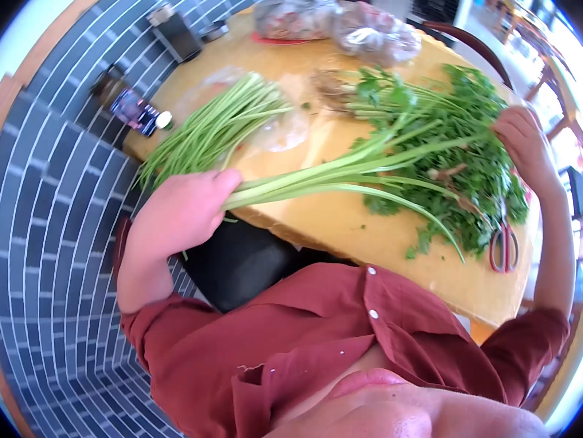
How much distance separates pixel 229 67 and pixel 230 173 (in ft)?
1.191

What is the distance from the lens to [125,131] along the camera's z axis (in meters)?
0.554

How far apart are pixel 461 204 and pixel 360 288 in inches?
9.06

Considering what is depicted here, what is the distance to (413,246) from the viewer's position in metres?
0.335

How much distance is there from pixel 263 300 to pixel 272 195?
117 millimetres

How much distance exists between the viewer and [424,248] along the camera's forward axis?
12.97 inches

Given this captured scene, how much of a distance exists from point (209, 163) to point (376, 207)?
1.084ft

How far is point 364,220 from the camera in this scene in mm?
370

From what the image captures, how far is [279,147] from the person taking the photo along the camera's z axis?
1.216 feet

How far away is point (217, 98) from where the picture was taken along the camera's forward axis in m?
0.381

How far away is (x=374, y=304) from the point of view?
0.243 metres

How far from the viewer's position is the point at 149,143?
509 mm

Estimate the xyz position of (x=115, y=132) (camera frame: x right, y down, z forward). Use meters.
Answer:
(-0.586, -0.294, 0.532)

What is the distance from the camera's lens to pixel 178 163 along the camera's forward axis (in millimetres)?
395

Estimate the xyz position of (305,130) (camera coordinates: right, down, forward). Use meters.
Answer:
(0.027, -0.171, 0.412)

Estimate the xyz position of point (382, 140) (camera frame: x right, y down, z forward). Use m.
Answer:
(0.100, -0.087, 0.223)
